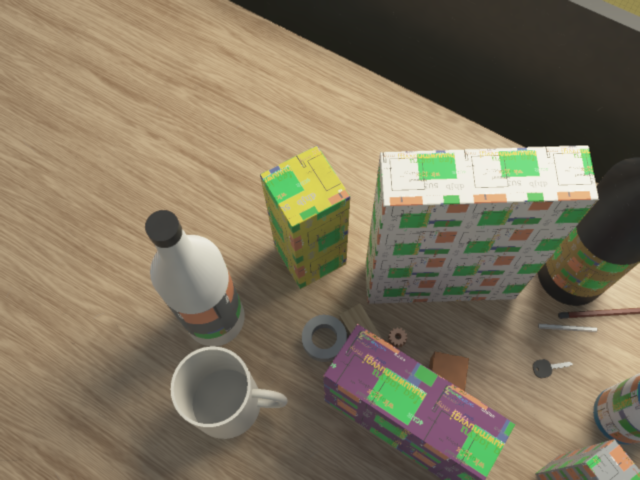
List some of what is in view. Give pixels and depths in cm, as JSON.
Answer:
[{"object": "bottle", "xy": [193, 281], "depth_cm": 68.8}]

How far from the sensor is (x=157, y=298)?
0.904 metres

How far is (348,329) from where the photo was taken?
86.0 centimetres

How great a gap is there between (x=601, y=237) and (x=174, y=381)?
0.472 meters

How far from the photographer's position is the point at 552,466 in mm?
774

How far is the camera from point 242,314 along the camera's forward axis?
873mm

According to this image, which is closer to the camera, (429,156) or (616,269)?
(429,156)

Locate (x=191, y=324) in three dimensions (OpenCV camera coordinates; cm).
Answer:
(-14.4, 9.5, 78.3)

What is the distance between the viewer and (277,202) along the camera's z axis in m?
0.723

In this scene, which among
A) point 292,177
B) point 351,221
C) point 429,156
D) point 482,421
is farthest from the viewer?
point 351,221

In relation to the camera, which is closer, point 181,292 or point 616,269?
point 181,292

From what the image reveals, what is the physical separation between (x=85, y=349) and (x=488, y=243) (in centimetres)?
51.4

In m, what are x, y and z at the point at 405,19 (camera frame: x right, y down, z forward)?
(0.125, -0.322, 1.023)

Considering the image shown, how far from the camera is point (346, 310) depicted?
895mm

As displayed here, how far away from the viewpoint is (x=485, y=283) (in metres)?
0.832

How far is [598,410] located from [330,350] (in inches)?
12.76

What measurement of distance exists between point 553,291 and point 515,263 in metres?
0.144

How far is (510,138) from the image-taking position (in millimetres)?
1126
